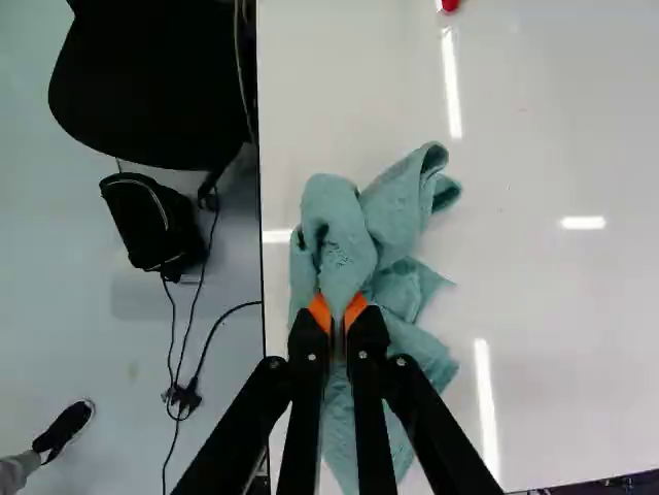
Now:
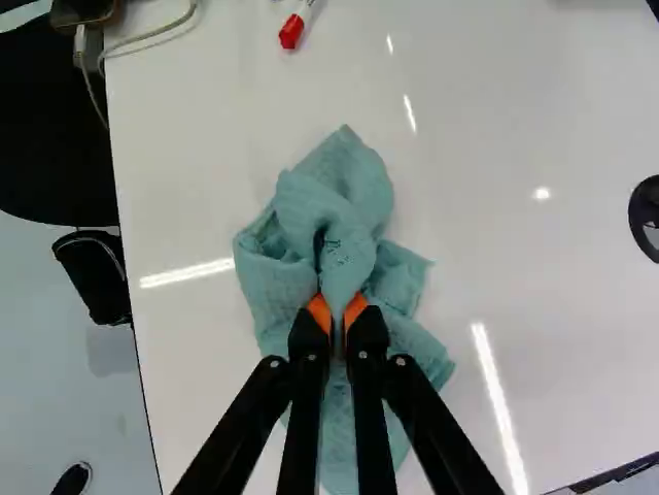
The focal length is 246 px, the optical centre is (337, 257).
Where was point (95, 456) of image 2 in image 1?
[99, 397]
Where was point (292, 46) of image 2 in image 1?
[450, 10]
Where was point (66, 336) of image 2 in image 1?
[92, 276]
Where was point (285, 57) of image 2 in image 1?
[442, 19]
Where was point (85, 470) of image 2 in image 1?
[89, 409]
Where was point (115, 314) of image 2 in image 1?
[152, 260]
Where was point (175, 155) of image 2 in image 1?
[321, 94]
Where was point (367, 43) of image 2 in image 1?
[522, 22]
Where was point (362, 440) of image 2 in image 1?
on the gripper
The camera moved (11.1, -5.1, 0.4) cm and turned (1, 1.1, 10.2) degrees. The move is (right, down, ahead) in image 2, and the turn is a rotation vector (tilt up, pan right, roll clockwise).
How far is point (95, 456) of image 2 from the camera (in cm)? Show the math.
In image 1: (99, 397)
Lens distortion: too large to triangulate
Estimated depth ≈ 94.8 cm
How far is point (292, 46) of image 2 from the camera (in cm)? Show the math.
In image 1: (450, 10)
Lens distortion: too large to triangulate
Estimated depth ≈ 24.5 cm
